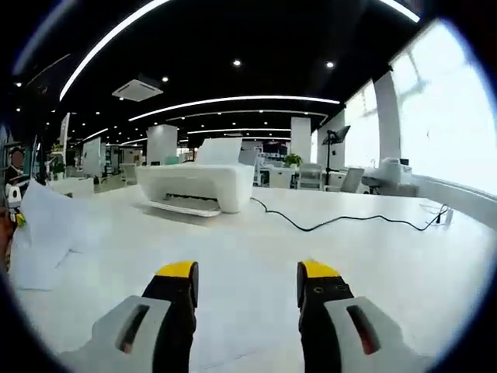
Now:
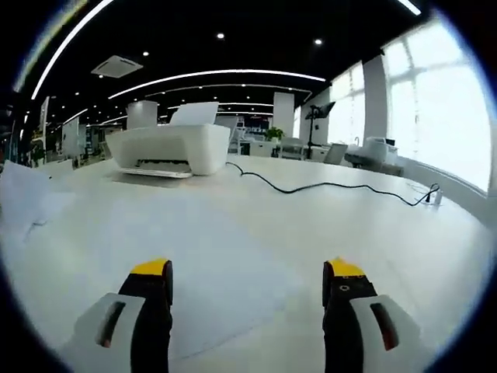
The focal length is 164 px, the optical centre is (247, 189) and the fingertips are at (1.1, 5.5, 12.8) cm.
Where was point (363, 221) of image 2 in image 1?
[373, 253]
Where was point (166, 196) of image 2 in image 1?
[199, 235]
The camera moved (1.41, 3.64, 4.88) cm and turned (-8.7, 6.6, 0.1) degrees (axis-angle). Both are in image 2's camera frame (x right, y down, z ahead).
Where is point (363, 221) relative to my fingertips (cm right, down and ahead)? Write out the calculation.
In image 1: (373, 253)
Lens distortion: too large to triangulate
Depth by eye ≈ 23.7 cm
Right of the camera ≈ 20.9 cm
Down from the camera ≈ 5.7 cm
From the fingertips = (right, down, depth) − fingertips = (20.9, 5.7, 23.7) − (1.1, 5.5, 12.8) = (19.8, 0.2, 10.9) cm
If I closed now, would that point be between the fingertips? no
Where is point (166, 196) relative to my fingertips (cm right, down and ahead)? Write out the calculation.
In image 1: (199, 235)
Lens distortion: too large to triangulate
Depth by eye ≈ 30.5 cm
Right of the camera ≈ -16.5 cm
Down from the camera ≈ 1.4 cm
From the fingertips = (right, down, depth) − fingertips = (-16.5, 1.4, 30.5) − (1.1, 5.5, 12.8) = (-17.6, -4.1, 17.7) cm
If I closed now, would that point be between the fingertips? no
